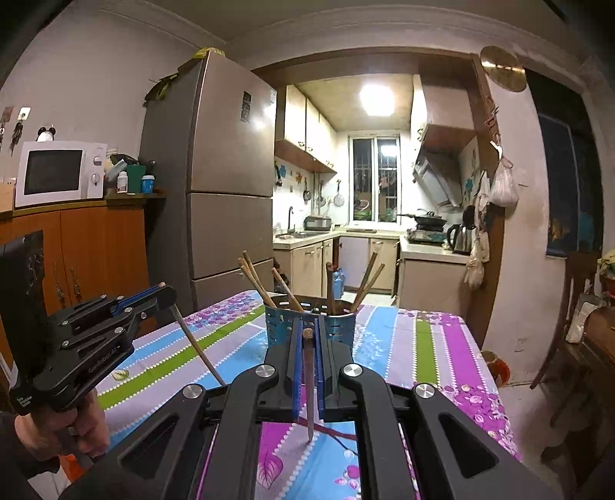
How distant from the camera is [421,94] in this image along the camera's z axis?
1227 millimetres

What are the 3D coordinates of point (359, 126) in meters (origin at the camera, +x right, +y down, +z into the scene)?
(0.768, -1.964, 2.978)

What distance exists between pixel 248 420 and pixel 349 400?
3.3 centimetres

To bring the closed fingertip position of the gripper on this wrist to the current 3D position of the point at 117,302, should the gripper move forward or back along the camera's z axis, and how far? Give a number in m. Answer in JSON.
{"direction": "forward", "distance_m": 0.023}

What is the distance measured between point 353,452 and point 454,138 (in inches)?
76.51

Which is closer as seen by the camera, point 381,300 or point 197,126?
point 197,126

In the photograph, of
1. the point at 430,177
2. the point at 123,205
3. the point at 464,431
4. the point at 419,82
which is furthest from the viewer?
the point at 430,177

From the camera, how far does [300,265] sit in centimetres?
192.5

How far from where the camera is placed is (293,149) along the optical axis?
2.114 m

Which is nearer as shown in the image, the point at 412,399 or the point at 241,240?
the point at 412,399

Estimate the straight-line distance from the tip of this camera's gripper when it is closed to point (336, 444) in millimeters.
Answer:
227

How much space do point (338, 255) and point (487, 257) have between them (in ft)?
6.967

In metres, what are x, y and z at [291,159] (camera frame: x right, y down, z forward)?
(-0.169, -1.180, 2.555)

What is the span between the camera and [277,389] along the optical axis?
0.072m

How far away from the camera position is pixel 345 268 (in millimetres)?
3092

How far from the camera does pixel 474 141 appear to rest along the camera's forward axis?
4.012ft

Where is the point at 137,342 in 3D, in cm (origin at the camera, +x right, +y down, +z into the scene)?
(-40.9, 19.4, 44.2)

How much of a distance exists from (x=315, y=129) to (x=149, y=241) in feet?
7.058

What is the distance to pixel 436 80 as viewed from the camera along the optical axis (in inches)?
43.12

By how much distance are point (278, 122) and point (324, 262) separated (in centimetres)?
148.2

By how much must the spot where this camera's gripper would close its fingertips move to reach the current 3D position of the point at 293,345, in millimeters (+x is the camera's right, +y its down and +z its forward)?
(-6, -1, -33)

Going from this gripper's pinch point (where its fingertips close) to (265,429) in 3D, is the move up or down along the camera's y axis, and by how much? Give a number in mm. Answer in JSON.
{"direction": "down", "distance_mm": 192}

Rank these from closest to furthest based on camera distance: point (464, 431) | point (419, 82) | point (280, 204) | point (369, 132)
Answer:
point (464, 431), point (419, 82), point (280, 204), point (369, 132)

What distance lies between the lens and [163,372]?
358 millimetres

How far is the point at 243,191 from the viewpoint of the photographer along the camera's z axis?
1065 millimetres

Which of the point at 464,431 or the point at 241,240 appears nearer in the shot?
the point at 464,431

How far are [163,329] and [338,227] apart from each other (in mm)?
3037
